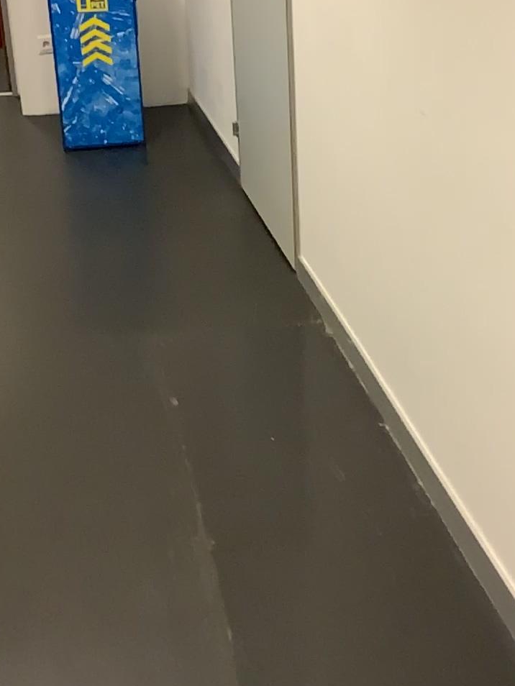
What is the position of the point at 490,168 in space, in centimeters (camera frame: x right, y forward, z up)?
(41, 196, 30)

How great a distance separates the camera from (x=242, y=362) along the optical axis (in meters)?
3.20

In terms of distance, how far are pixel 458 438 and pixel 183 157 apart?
110 inches

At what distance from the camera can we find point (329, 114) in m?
3.00

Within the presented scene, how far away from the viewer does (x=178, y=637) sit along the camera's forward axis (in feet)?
7.25

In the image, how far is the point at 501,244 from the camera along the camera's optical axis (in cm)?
196

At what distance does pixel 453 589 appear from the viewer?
2283 millimetres

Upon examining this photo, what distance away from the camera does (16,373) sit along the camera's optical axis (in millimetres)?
3175

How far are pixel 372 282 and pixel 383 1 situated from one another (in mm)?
716

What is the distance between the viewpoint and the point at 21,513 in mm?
2589

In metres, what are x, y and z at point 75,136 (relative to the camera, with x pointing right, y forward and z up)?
(-0.78, 4.91, 0.89)

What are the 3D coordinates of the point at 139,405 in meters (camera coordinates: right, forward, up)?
(-0.30, 3.00, -0.16)

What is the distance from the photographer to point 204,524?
8.29ft

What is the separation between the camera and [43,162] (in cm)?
491
